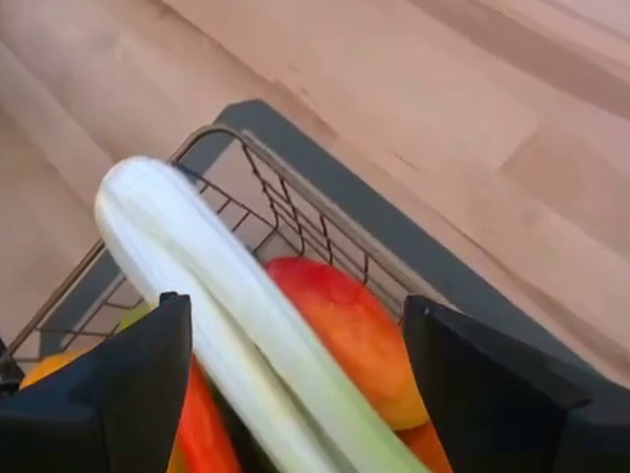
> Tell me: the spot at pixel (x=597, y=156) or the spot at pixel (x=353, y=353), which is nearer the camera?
The spot at pixel (x=353, y=353)
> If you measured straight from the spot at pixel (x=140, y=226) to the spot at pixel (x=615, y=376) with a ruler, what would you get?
About 28.5cm
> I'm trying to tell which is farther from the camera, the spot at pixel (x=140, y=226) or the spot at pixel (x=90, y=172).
The spot at pixel (x=90, y=172)
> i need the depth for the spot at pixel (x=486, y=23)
About 34.8cm
